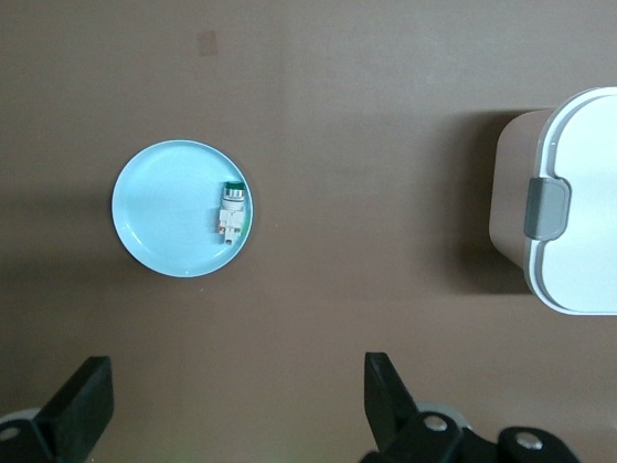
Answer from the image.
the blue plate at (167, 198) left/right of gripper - Left.
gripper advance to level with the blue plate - 16.4 in.
